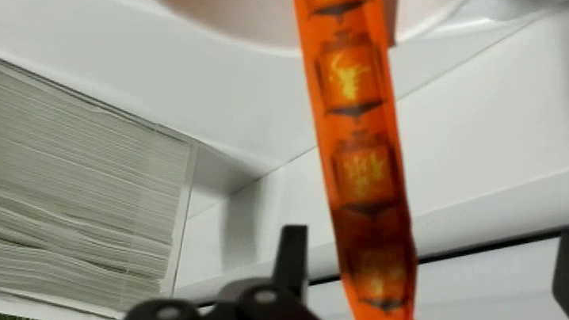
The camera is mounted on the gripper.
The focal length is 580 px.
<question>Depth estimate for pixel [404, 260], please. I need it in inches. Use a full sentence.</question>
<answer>Pixel [404, 260] sits 6.0 inches from the camera.</answer>
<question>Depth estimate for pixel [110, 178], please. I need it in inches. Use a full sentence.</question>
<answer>Pixel [110, 178] sits 21.2 inches from the camera.</answer>
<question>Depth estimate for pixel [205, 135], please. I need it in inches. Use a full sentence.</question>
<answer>Pixel [205, 135] sits 23.3 inches from the camera.</answer>
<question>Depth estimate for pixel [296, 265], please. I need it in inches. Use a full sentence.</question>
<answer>Pixel [296, 265] sits 5.3 inches from the camera.</answer>
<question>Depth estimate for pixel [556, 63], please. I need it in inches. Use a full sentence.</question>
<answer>Pixel [556, 63] sits 13.3 inches from the camera.</answer>
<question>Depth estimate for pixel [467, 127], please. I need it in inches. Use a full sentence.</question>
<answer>Pixel [467, 127] sits 15.3 inches from the camera.</answer>
